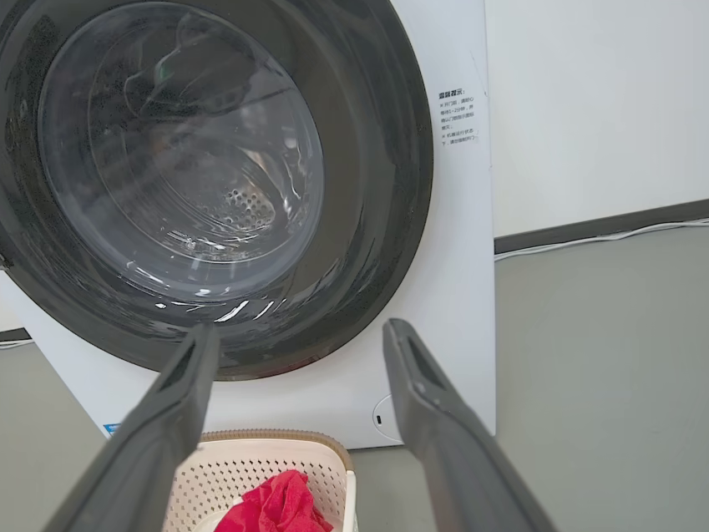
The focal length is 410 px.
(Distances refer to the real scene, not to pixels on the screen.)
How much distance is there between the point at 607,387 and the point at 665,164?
613mm

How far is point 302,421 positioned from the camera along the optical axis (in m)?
0.570

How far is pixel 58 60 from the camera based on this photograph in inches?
13.65

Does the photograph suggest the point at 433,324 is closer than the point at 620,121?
Yes

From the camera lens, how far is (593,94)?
0.930 metres

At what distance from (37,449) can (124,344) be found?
552 mm

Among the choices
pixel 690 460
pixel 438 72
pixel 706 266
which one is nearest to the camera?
pixel 438 72

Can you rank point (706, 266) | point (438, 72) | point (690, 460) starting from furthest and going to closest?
point (706, 266)
point (690, 460)
point (438, 72)

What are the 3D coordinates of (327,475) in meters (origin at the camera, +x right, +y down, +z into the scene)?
(-0.033, 0.260, 0.489)

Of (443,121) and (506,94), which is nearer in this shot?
(443,121)

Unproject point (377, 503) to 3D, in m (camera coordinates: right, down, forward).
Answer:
(0.033, 0.324, 0.543)

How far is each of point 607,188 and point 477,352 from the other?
72.4 cm

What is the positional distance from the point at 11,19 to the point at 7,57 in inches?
1.40

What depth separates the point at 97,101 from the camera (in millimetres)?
381

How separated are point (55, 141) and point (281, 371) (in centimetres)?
35.2

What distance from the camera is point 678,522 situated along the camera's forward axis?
47.1 cm

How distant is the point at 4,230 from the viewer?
0.408 m

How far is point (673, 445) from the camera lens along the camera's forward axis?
55.9cm

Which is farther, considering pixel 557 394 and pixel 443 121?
pixel 557 394

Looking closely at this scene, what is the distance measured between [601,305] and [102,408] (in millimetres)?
906

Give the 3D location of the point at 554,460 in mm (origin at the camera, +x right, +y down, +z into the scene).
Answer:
(265, 260, 562)

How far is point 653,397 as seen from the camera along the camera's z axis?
635 millimetres

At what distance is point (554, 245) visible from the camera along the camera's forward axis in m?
1.075
